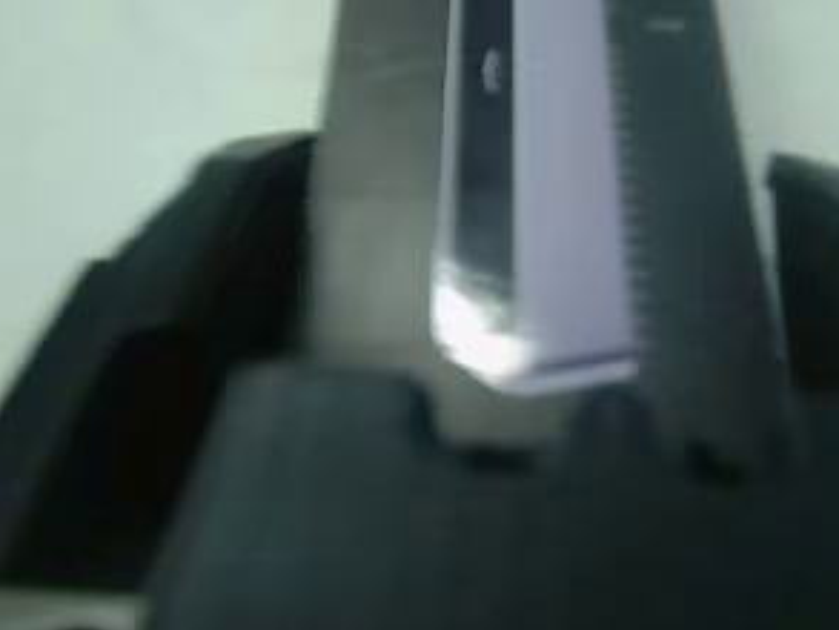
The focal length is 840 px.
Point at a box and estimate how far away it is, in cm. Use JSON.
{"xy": [442, 276], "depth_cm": 9.1}
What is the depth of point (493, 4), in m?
0.114
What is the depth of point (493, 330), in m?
0.086
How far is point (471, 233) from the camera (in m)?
0.094
